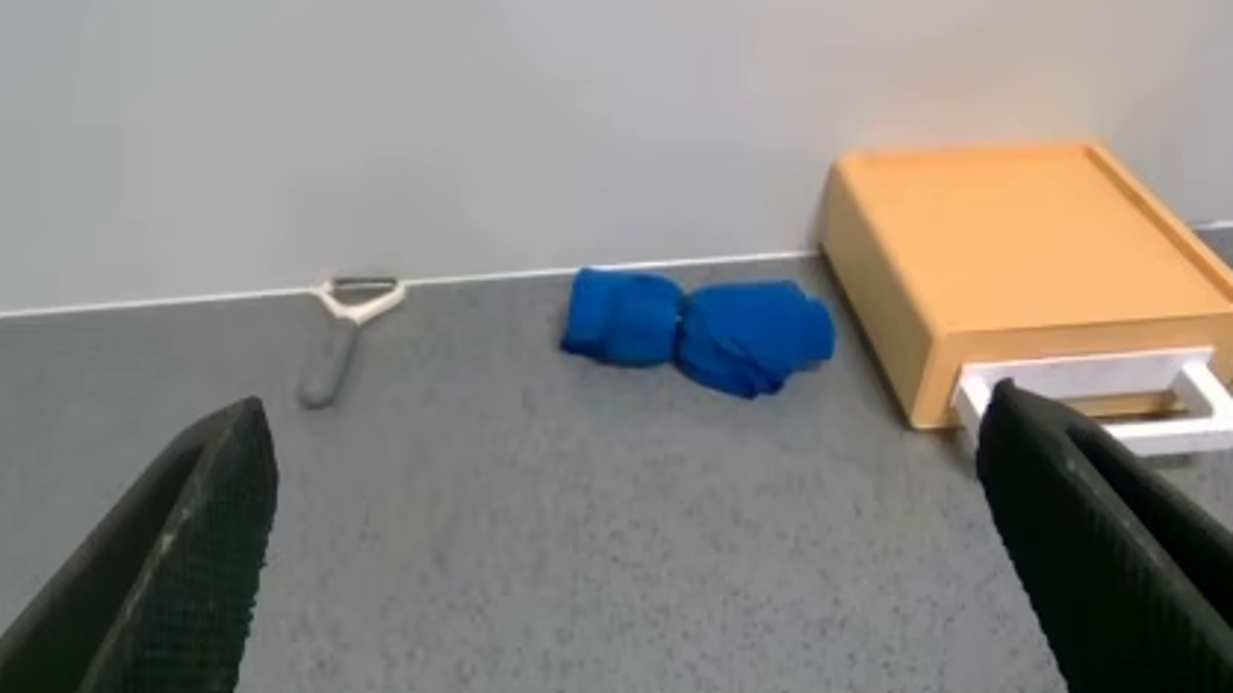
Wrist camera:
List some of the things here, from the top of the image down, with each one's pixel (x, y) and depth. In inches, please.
1. blue cloth: [615, 317]; 24.1 in
2. blue cloth: [744, 340]; 23.6 in
3. gray vegetable peeler: [328, 364]; 25.3 in

